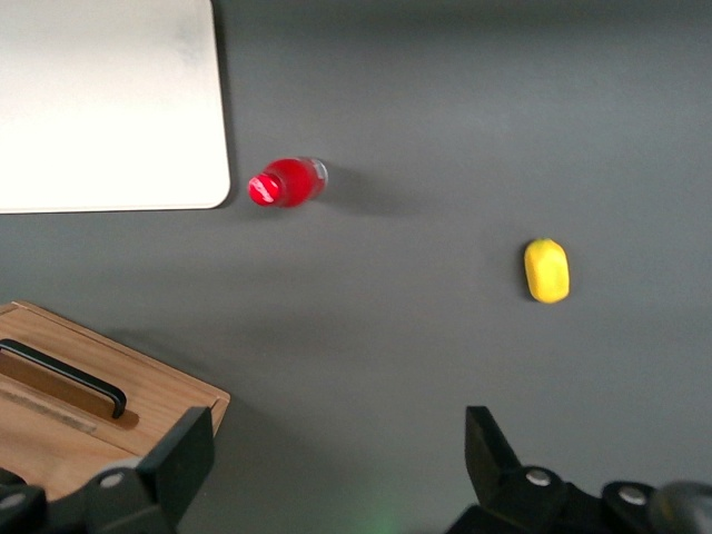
As far as I can tell, point (676, 394) is 591 mm from the camera.
A straight line from point (187, 96) to point (239, 142) would be 84 mm long.
Measured point to point, point (81, 218) and point (676, 394) are 854 mm apart.
Point (239, 142) has a depth from the camera of 537 mm.
